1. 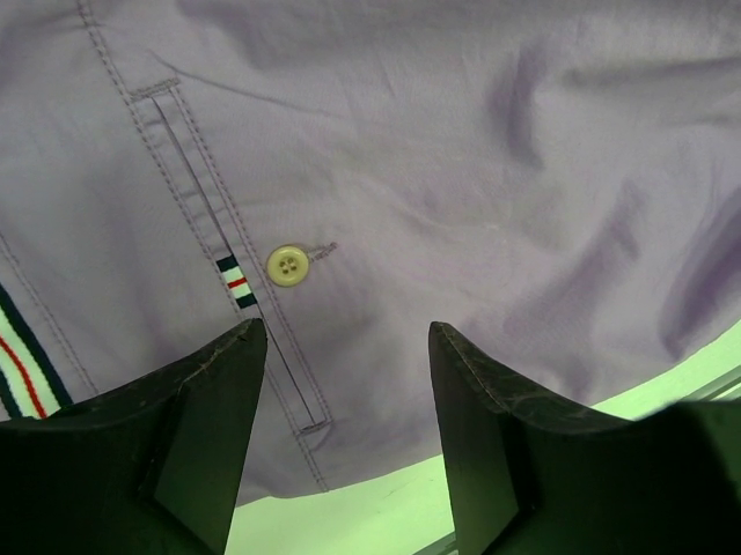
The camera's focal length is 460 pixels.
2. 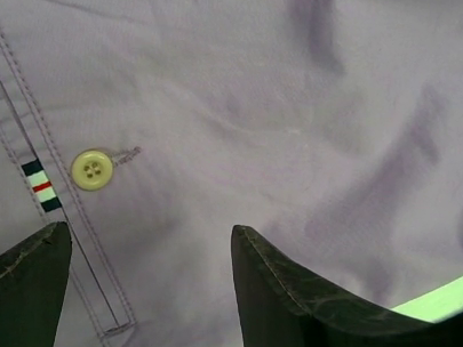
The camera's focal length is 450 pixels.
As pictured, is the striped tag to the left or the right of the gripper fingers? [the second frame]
left
